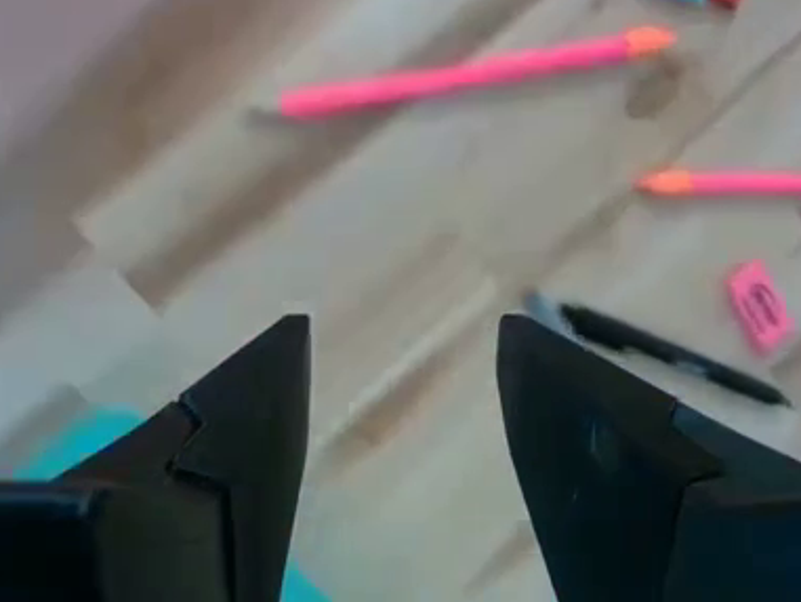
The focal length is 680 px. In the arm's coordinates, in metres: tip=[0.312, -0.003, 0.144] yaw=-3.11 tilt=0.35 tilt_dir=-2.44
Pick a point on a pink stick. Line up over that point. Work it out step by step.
Pink stick: at (465, 70)
Spot straight below the gripper: (266, 228)
Gap right in the picture ≈ 0.080 m
Gap up in the picture ≈ 0.062 m
Picture right, in the arm's axes = (cos(yaw), sin(yaw)) = (cos(-3.11), sin(-3.11)) = (-1.000, -0.032)
Picture up, in the arm's axes = (-sin(yaw), cos(yaw)) = (0.032, -1.000)
Move = gap right · picture right + gap up · picture up = 0.080 · (-1.000, -0.032) + 0.062 · (0.032, -1.000) = (-0.078, -0.065) m
New position = tip + move = (0.312, -0.003) + (-0.078, -0.065) = (0.234, -0.068) m
Distance to move = √((-0.078)² + (-0.065)²) = 0.102 m
Lined up before moving (within 0.02 m)? 0.102 ≥ 0.02, so no
